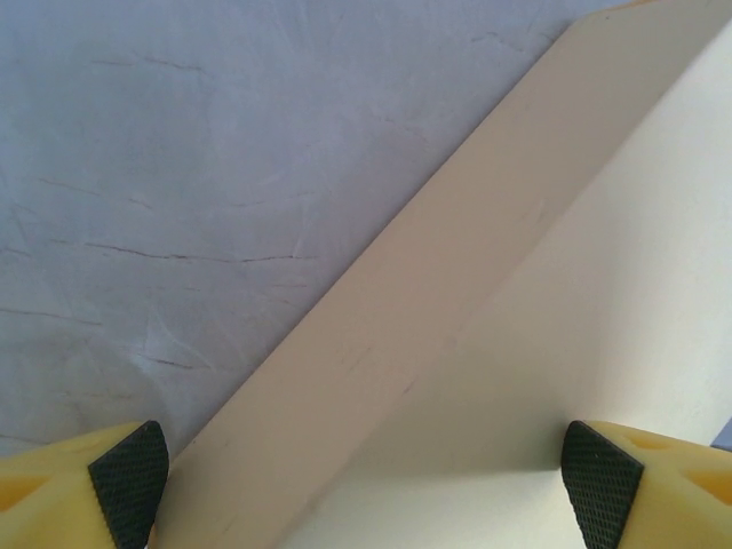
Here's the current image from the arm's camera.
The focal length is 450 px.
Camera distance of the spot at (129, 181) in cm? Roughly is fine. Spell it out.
Eight centimetres
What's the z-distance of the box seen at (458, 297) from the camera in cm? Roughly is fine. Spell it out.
Eight centimetres
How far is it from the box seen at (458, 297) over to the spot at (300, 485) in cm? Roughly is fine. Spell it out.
Four centimetres
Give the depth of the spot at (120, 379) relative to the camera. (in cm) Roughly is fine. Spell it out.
Nine centimetres
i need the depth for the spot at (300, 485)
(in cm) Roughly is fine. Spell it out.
Seven centimetres
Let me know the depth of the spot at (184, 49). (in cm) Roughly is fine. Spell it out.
Eight centimetres
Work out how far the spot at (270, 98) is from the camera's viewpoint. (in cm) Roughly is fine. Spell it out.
Nine centimetres
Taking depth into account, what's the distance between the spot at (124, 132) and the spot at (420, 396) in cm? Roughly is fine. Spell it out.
Seven centimetres
